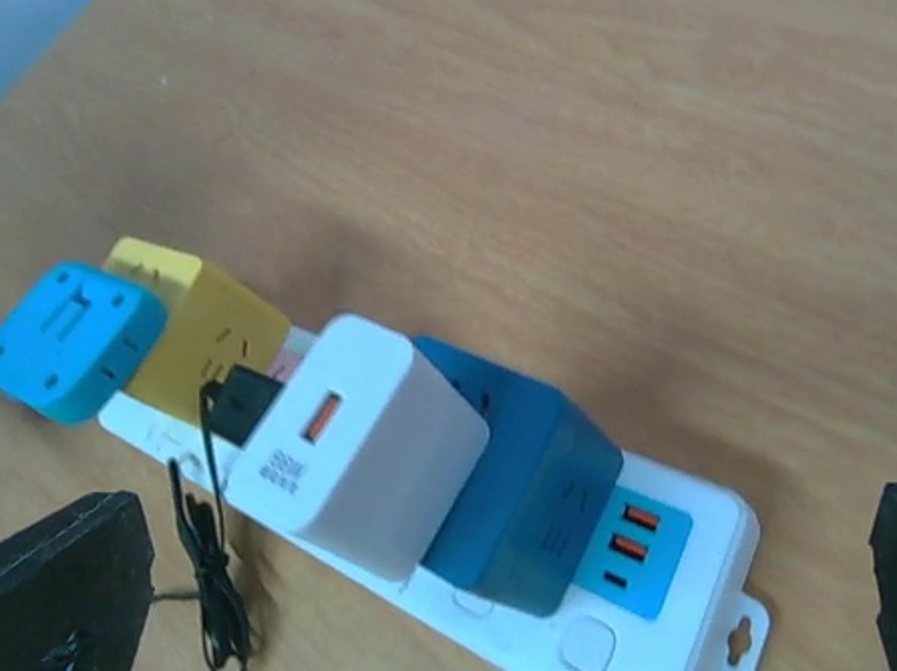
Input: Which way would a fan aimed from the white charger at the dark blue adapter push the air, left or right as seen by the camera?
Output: right
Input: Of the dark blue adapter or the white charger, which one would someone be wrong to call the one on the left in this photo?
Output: the dark blue adapter
